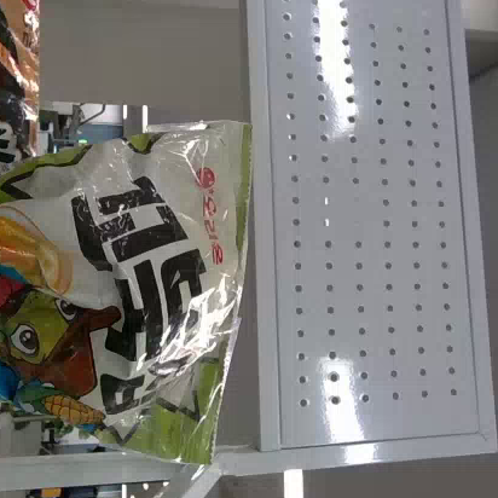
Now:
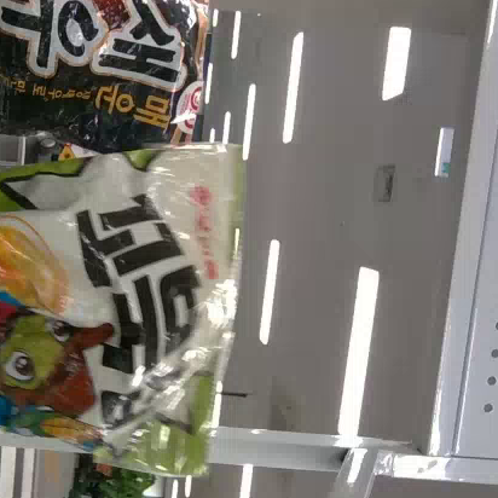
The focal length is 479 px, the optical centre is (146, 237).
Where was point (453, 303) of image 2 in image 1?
[261, 320]
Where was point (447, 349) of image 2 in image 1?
[263, 358]
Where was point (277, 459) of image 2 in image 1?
[135, 474]
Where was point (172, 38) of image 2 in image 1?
[4, 130]
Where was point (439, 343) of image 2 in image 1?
[256, 354]
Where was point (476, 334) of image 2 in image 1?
[284, 342]
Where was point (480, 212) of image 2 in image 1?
[269, 245]
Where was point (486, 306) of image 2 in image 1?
[287, 319]
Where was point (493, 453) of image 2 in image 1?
[314, 442]
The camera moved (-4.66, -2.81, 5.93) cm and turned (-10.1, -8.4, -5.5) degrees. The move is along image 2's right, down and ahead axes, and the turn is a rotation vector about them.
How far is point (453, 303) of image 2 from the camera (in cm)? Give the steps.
Same point in image 1: (261, 320)
Lens distortion: small
Without the rotation = (261, 320) rotated by (10.1, 8.4, 5.5) degrees = (331, 251)
Shift in x = 331 - 453 = -122 px
Pixels from centre = 331 - 146 = 185 px
Depth = (focal length * move right - pixels from centre * move ahead) / shift = (479 * (-4.66) - 185 * 5.93) / (-122) = (-2232.14 - 1097.05) / (-122) = -3329.19 / (-122) = 27.3 cm
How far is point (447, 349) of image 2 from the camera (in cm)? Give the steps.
Same point in image 1: (263, 358)
Lens distortion: small
Without the rotation = (263, 358) rotated by (10.1, 8.4, 5.5) degrees = (327, 289)
Shift in x = 327 - 447 = -120 px
Pixels from centre = 327 - 146 = 181 px
Depth = (focal length * move right - pixels from centre * move ahead) / shift = (479 * (-4.66) - 181 * 5.93) / (-120) = (-2232.14 - 1073.33) / (-120) = -3305.47 / (-120) = 27.5 cm
